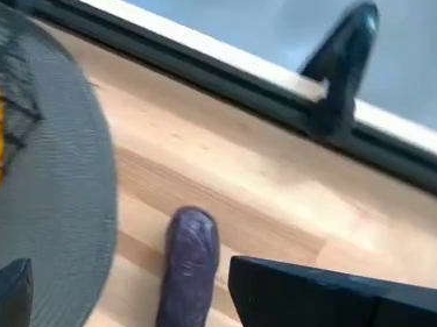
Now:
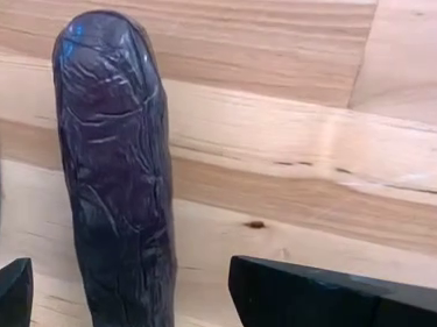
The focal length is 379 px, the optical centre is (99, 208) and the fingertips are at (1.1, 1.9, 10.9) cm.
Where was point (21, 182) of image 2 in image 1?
[125, 270]
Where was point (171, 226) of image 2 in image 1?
[209, 322]
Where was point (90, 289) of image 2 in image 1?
out of view
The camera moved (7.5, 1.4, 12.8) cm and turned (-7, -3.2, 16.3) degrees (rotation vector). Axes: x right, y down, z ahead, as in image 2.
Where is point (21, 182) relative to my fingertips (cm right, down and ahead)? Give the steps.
Match in image 1: (125, 270)
Lens distortion: small
Corrected for the turn = (125, 270) rotated by (7, 3.2, -16.3) degrees = (156, 211)
Shift in x = 156 - 21 = 135 px
Pixels from centre = 156 - 99 = 57 px
Depth = (focal length × move right - pixels from centre × move ahead) / shift = (379 × 7.5 - 57 × 12.8) / 135 = (2842.5 - 729.6) / 135 = 2112.9 / 135 = 15.7 cm
Right of the camera = (x - centre x) × depth / focal length = (21 - 99) × 15.7 / 379 = -3.2 cm
Down from the camera = (y - centre y) × depth / focal length = (182 - 208) × 15.7 / 379 = -1.1 cm
Offset = (right, down, depth) - fingertips = (-3.2, -1.1, 15.7) - (1.1, 1.9, 10.9) = (-4.3, -3.0, 4.8) cm
If I closed now, would that point be between the fingertips? no
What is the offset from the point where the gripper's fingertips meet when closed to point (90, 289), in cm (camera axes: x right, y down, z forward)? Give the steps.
Match in image 1: out of view, so can't triangulate
Depth ≈ 12.7 cm
Right of the camera = (x - centre x) × depth / focal length = (90 - 99) × 12.7 / 379 = -0.3 cm
Down from the camera = (y - centre y) × depth / focal length = (289 - 208) × 12.7 / 379 = 2.7 cm
Offset = (right, down, depth) - fingertips = (-0.3, 2.7, 12.7) - (1.1, 1.9, 10.9) = (-1.4, 0.8, 1.8) cm
If I closed now, would that point be between the fingertips? maybe
